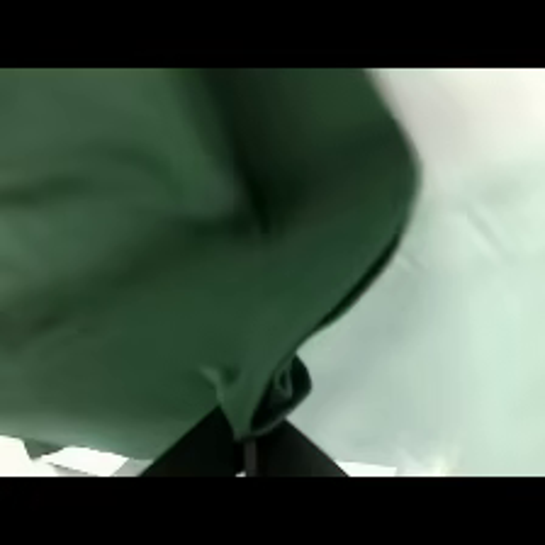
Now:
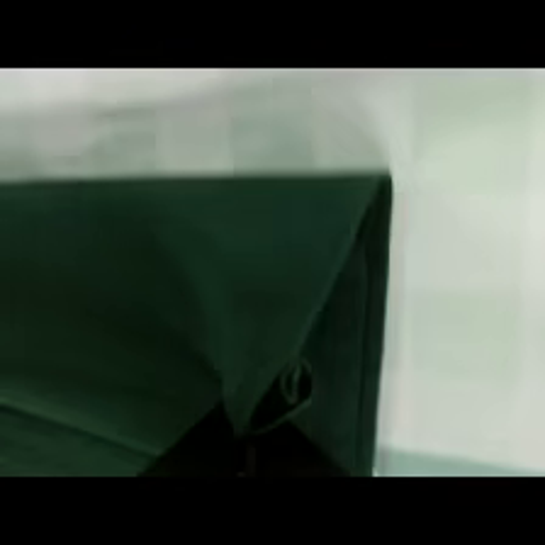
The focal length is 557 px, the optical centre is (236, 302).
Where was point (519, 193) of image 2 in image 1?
out of view
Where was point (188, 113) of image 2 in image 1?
out of view
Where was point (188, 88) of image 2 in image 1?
out of view
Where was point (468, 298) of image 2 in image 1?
out of view
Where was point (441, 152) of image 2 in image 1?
out of view
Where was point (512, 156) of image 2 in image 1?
out of view
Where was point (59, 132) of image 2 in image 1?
out of view
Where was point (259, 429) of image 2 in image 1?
on the gripper
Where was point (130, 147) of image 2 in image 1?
out of view
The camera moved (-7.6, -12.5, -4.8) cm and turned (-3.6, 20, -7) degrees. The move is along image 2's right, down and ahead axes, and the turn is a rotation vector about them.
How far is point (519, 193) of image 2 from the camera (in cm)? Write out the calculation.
In image 1: out of view, so can't triangulate
Depth by eye ≈ 20.5 cm
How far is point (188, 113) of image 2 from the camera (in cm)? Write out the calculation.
In image 1: out of view, so can't triangulate
Depth by eye ≈ 25.8 cm
